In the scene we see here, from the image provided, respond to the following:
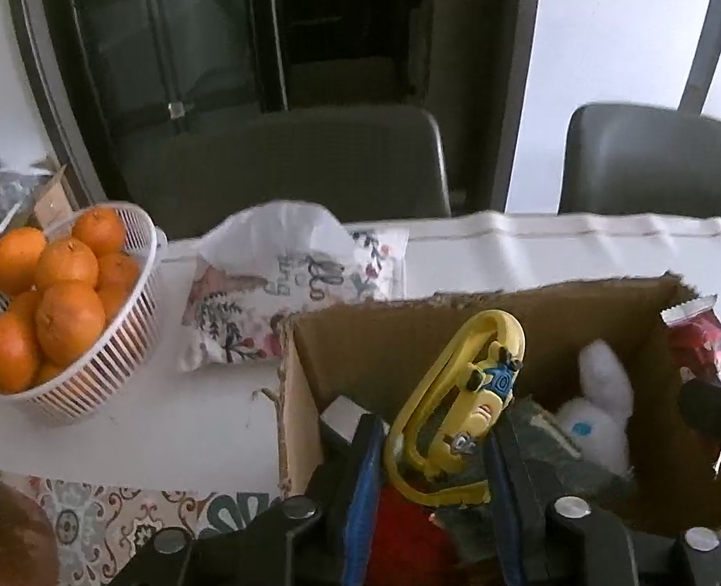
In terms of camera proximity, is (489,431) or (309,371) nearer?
(489,431)

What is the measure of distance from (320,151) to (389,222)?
0.11m

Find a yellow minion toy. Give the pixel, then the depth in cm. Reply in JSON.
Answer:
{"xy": [464, 402], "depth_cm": 10.2}

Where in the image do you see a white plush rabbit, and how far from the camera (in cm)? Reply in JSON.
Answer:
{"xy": [598, 409], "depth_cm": 22.5}

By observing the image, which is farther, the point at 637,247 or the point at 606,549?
the point at 637,247

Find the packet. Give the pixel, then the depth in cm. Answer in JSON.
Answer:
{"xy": [705, 342], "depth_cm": 11.8}

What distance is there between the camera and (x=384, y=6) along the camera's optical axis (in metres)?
2.51

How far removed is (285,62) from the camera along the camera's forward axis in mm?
1222

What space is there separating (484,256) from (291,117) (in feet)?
0.86

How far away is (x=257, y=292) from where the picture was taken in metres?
0.35

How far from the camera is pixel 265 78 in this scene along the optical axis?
1218 millimetres

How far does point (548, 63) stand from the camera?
3.528 feet

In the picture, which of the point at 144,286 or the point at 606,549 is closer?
the point at 606,549

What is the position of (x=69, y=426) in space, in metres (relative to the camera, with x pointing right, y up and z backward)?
(-0.296, -0.123, -0.347)

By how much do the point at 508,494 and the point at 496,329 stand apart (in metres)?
0.05

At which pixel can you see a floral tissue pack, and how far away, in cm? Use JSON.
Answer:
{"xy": [290, 282], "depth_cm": 35.4}

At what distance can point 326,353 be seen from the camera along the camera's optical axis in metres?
0.23

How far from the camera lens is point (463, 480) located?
4.21 inches

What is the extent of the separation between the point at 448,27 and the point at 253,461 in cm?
140.4

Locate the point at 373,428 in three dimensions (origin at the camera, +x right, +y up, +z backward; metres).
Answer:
(0.003, -0.036, -0.113)

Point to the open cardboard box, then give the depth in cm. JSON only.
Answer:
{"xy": [311, 374], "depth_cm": 24.3}

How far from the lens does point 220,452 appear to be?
1.065 feet
